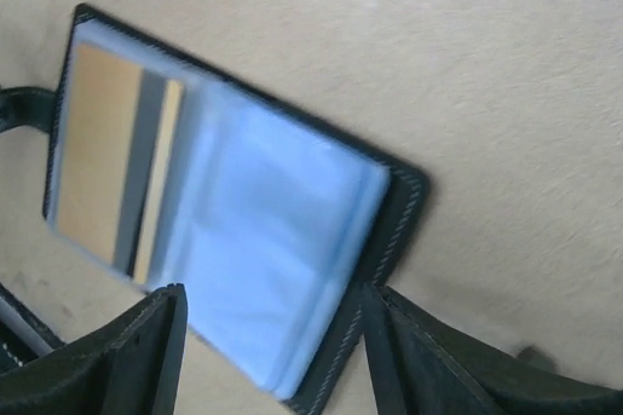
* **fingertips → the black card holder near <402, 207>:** 4.4 centimetres
